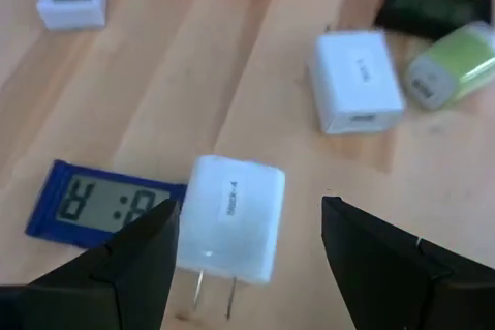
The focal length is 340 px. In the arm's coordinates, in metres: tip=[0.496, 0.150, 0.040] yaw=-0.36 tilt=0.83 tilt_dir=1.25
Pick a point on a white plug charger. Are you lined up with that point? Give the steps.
White plug charger: at (234, 227)
Going straight down, the gripper lands at: (256, 232)
Error right in the picture ≈ -0.009 m
Error up in the picture ≈ 0.002 m
Picture right, in the arm's axes = (cos(yaw), sin(yaw)) = (cos(-0.36), sin(-0.36)) = (0.936, -0.352)
Picture up, in the arm's axes = (-sin(yaw), cos(yaw)) = (0.352, 0.936)
Move = error right × picture right + error up × picture up = -0.009 × (0.936, -0.352) + 0.002 × (0.352, 0.936) = (-0.008, 0.005) m
Target = tip + move = (0.496, 0.150) + (-0.008, 0.005) = (0.488, 0.155) m
Distance to move = √((-0.008)² + 0.005²) = 0.009 m
Lined up (within 0.02 m)? 0.009 < 0.02, so yes
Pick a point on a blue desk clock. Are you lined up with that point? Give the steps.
Blue desk clock: at (99, 208)
Going straight down, the gripper lands at: (256, 232)
Error right in the picture ≈ -0.068 m
Error up in the picture ≈ 0.014 m
Picture right, in the arm's axes = (cos(yaw), sin(yaw)) = (cos(-0.36), sin(-0.36)) = (0.936, -0.352)
Picture up, in the arm's axes = (-sin(yaw), cos(yaw)) = (0.352, 0.936)
Move = error right × picture right + error up × picture up = -0.068 × (0.936, -0.352) + 0.014 × (0.352, 0.936) = (-0.059, 0.037) m
Target = tip + move = (0.496, 0.150) + (-0.059, 0.037) = (0.437, 0.187) m
Distance to move = √((-0.059)² + 0.037²) = 0.070 m
Lined up (within 0.02 m)? 0.070 ≥ 0.02, so no
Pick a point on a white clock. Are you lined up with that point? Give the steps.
White clock: at (72, 0)
Going straight down, the gripper lands at: (256, 232)
Error right in the picture ≈ -0.103 m
Error up in the picture ≈ 0.138 m
Picture right, in the arm's axes = (cos(yaw), sin(yaw)) = (cos(-0.36), sin(-0.36)) = (0.936, -0.352)
Picture up, in the arm's axes = (-sin(yaw), cos(yaw)) = (0.352, 0.936)
Move = error right × picture right + error up × picture up = -0.103 × (0.936, -0.352) + 0.138 × (0.352, 0.936) = (-0.048, 0.165) m
Target = tip + move = (0.496, 0.150) + (-0.048, 0.165) = (0.448, 0.315) m
Distance to move = √((-0.048)² + 0.165²) = 0.172 m
Lined up (within 0.02 m)? 0.172 ≥ 0.02, so no
